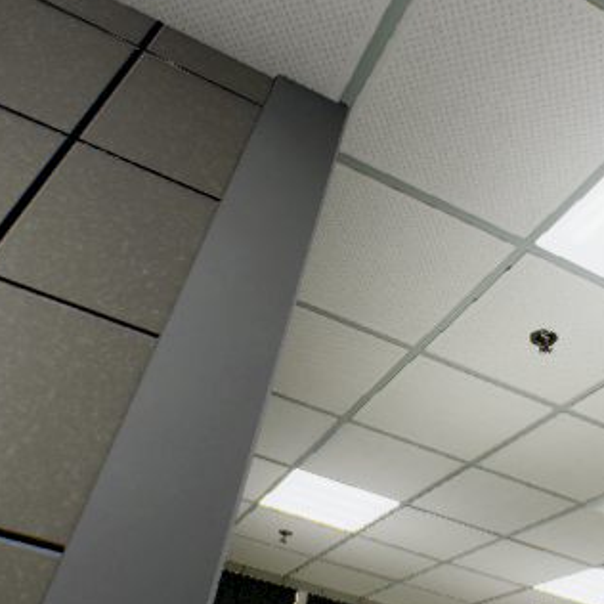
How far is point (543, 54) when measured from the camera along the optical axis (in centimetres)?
194

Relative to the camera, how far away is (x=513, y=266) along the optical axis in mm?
2731

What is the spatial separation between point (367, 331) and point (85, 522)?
228cm

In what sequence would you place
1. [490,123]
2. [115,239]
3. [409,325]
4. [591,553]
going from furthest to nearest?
[591,553]
[409,325]
[490,123]
[115,239]

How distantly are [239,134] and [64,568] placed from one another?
1.35 metres

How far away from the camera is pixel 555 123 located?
2122 millimetres

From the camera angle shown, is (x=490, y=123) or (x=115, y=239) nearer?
(x=115, y=239)

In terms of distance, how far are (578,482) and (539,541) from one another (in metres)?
1.27

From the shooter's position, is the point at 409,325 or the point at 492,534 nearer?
the point at 409,325

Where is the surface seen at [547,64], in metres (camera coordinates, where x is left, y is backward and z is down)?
(-0.84, -1.96, -0.81)

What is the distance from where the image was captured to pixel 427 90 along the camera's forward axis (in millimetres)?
2144

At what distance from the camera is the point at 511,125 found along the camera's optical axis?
7.12 ft

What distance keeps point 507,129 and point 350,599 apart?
270 inches

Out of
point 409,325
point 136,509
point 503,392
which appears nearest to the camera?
point 136,509

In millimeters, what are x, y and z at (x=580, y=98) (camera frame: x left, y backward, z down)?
(-984, -2024, -720)

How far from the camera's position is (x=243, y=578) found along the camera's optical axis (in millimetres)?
7484

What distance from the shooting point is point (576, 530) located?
490cm

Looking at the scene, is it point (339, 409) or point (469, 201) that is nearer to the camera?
point (469, 201)

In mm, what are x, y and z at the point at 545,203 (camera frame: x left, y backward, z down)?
(-1013, -2411, -410)

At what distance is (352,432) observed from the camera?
432 cm

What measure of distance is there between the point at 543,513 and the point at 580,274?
2.82 m

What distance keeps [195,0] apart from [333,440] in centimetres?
317

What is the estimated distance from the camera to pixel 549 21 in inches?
72.9
